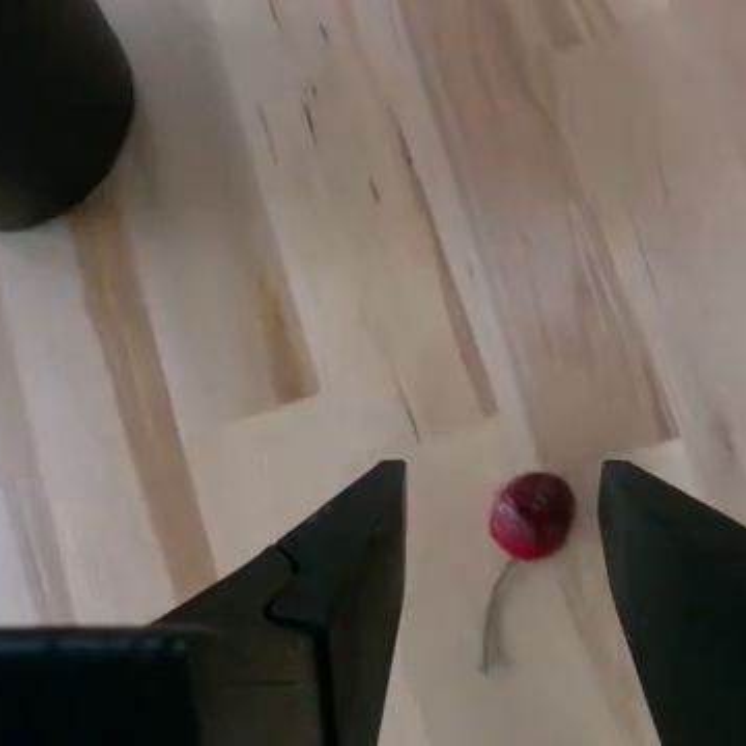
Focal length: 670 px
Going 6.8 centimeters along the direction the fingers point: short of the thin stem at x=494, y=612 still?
no

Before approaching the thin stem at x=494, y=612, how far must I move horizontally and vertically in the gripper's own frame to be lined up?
right by 0.1 centimeters, then down by 6.6 centimeters

